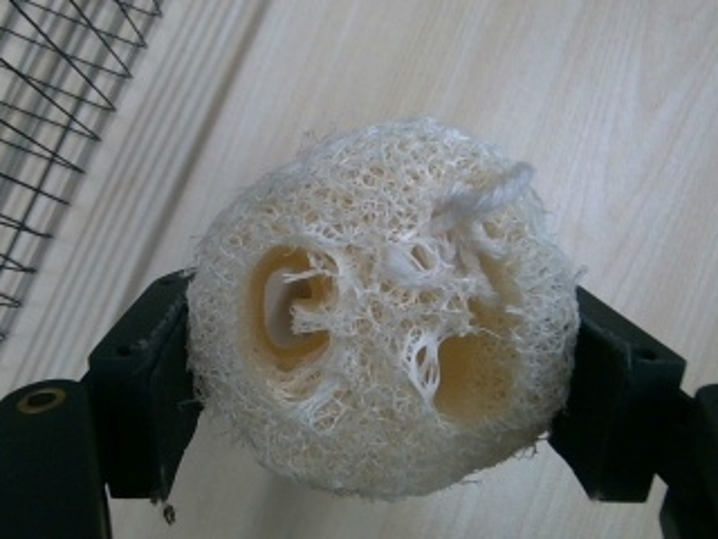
Is the gap between the camera and the pale round loofah sponge @ <384, 308> smaller than 0.2 metres?
yep
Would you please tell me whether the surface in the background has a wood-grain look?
Yes, the pale surface has a wood-grain look.
How far back from the lens is the point at <431, 263> (metres)?
0.077 metres
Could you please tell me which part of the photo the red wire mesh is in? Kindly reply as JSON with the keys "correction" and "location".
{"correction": "The wire mesh is black, not red.", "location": "top left"}
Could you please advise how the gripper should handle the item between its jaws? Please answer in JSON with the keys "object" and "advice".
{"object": "loofah sponge", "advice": "Hold it by its sides with gentle, even pressure so the fibres are not crushed, and keep the cord from snagging."}
What is the distance between the camera and the point at <23, 176> (metres)?
0.170 metres
